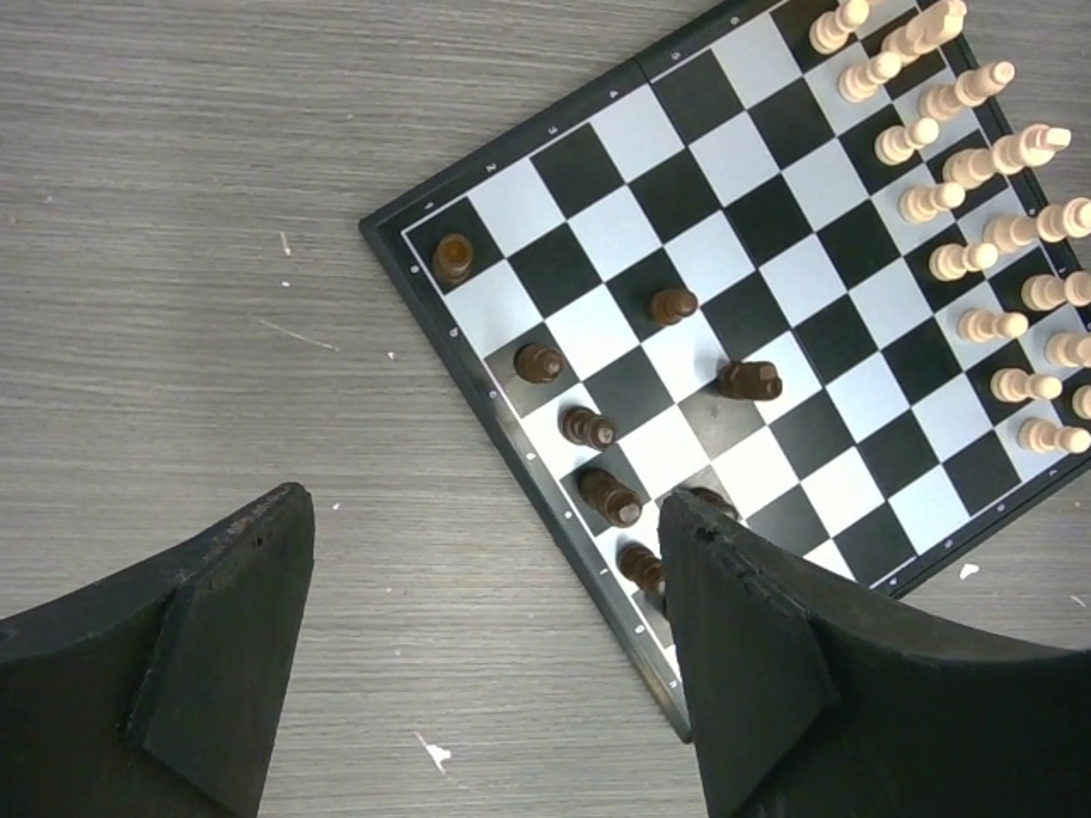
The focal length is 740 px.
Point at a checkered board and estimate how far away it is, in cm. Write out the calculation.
Location: (699, 179)
Edge pixels: (617, 66), (935, 569)
Size in pixels = √((935 - 617)² + (569 - 66)²) = 595 px
Real size ≈ 27.7 cm
Depth = focal length · real size / size in pixels = 740 · 27.7 / 595 = 34.5 cm
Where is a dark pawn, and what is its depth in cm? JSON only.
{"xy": [749, 382], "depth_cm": 30.5}
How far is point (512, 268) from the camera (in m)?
0.320
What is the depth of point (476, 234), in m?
0.317
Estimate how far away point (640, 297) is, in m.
0.326
